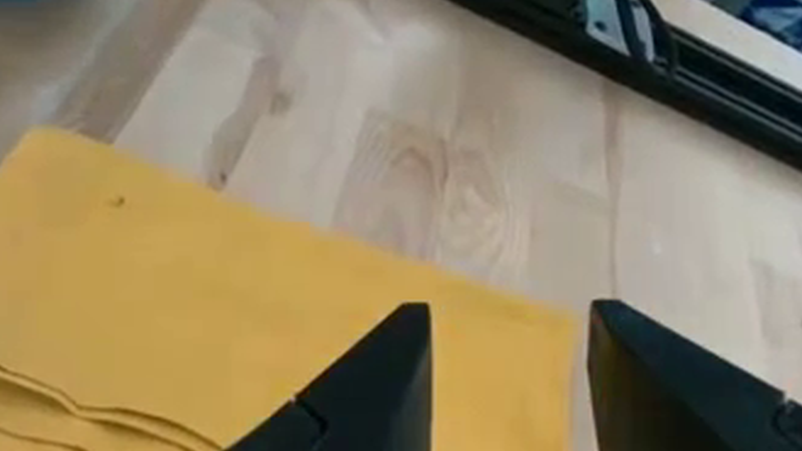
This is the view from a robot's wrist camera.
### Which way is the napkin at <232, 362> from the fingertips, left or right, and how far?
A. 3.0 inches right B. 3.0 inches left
B. 3.0 inches left

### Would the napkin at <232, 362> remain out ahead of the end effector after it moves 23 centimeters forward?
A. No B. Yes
A. No

